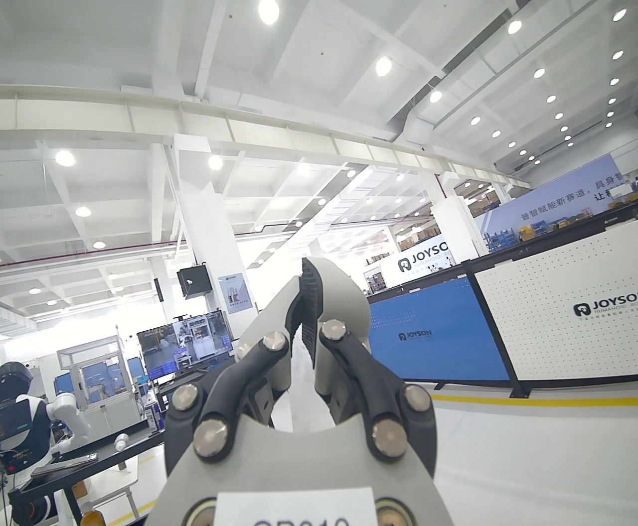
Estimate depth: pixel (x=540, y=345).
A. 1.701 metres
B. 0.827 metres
A
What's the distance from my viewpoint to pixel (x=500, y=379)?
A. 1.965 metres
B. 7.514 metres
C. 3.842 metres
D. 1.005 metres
A
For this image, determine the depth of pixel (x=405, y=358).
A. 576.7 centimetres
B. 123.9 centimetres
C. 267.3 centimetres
C
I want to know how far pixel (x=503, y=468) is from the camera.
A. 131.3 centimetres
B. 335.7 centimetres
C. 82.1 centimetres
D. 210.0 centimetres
A
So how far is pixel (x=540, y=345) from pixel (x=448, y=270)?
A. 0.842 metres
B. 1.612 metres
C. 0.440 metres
A
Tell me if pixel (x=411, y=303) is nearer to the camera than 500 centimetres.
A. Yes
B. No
A
